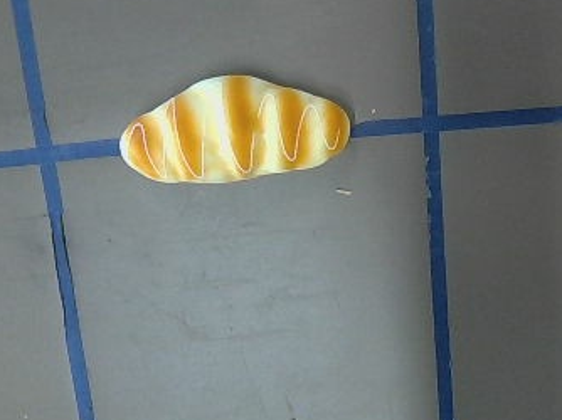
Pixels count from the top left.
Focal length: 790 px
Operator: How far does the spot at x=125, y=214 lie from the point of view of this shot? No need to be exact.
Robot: 51 cm
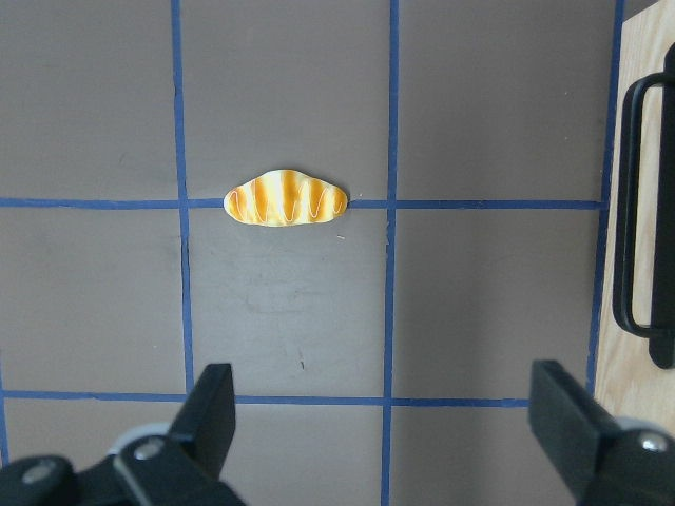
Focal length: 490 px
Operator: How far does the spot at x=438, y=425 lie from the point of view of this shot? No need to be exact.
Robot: 60 cm
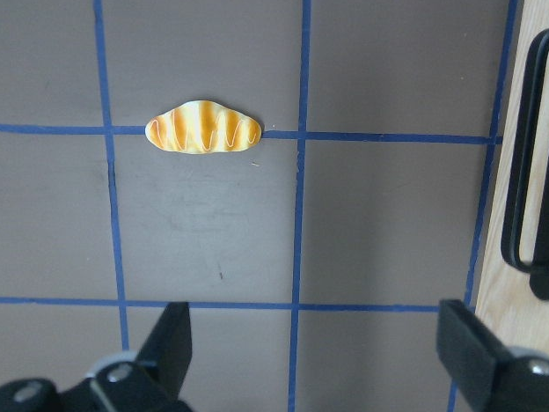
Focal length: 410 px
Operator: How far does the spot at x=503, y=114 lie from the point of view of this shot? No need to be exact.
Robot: 50 cm
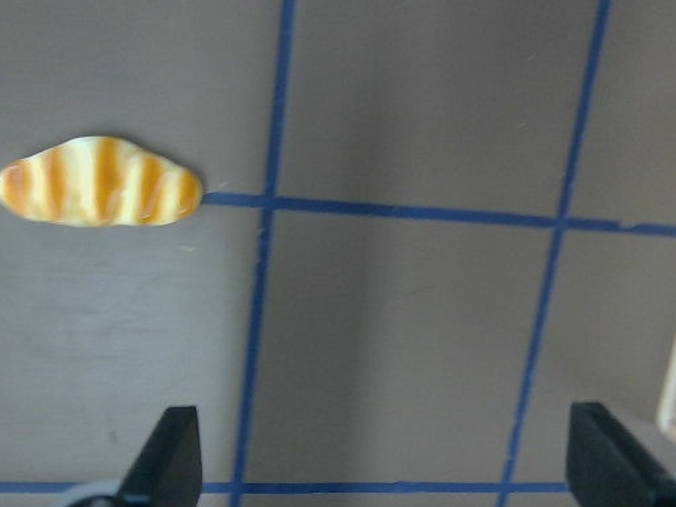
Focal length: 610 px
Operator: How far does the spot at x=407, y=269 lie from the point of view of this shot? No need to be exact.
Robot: 49 cm
